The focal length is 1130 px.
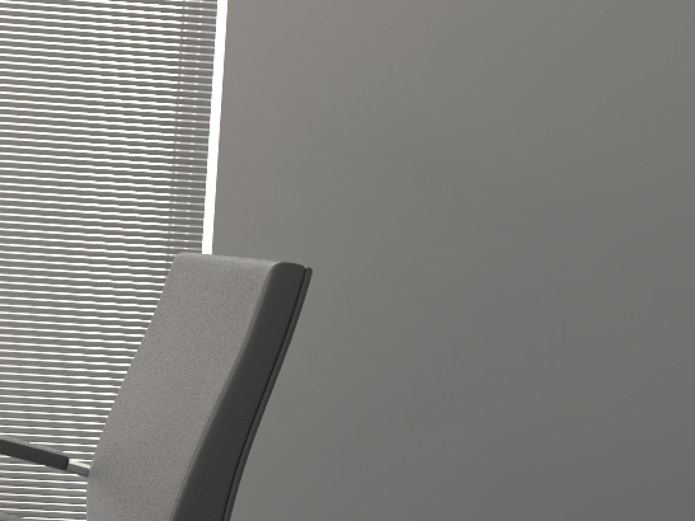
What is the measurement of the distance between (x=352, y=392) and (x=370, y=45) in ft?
3.00

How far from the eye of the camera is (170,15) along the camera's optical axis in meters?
2.97

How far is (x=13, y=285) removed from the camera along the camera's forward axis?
2.92 meters

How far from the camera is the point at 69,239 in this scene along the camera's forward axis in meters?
2.93

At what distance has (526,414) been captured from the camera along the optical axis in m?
3.06

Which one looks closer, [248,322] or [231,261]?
[248,322]

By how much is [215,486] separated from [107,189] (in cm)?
181

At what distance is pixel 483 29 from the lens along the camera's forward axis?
3027mm

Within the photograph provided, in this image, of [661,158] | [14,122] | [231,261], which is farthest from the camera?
[661,158]

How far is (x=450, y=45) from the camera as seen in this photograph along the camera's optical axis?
301cm

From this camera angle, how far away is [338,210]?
2.98m

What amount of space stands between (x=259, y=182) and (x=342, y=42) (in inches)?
16.8

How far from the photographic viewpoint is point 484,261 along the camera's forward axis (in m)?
3.04

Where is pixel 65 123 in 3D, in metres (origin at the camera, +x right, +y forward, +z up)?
(-0.75, 2.93, 0.36)

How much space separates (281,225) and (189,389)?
1592 millimetres

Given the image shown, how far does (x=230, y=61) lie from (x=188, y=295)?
1.47 m

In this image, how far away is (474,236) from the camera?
303cm

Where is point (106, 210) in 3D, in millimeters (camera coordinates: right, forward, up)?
(-641, 2949, 133)

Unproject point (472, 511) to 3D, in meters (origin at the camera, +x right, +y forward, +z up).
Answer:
(0.33, 3.04, -0.67)

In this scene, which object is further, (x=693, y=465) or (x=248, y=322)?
(x=693, y=465)

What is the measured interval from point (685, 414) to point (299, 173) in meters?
1.23

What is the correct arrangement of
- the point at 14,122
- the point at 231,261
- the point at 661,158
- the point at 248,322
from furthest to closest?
1. the point at 661,158
2. the point at 14,122
3. the point at 231,261
4. the point at 248,322

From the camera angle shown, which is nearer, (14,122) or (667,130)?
(14,122)
